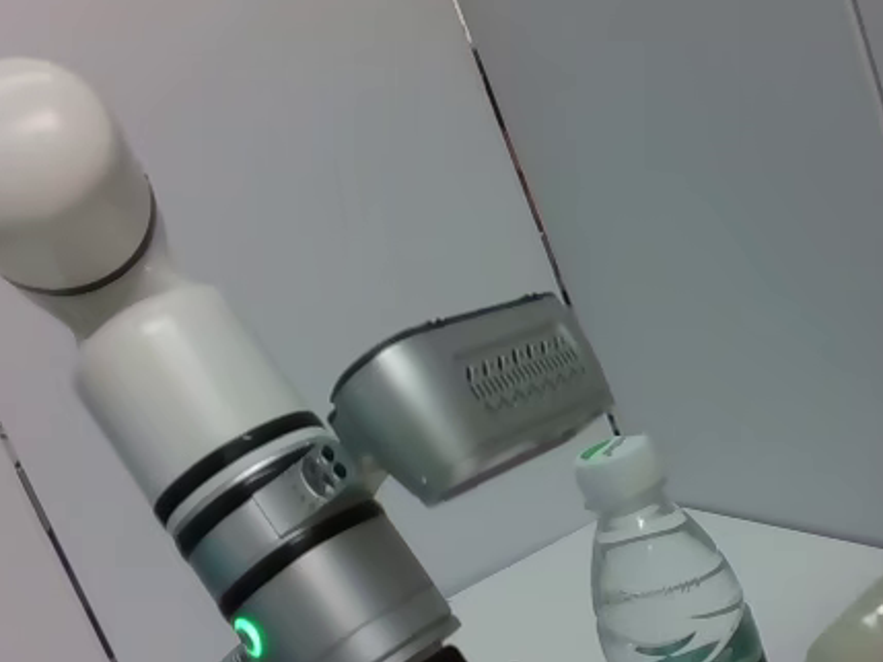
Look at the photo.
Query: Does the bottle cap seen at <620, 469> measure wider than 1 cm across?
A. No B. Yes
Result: B.
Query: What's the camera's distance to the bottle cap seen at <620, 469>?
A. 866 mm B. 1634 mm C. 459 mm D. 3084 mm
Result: C.
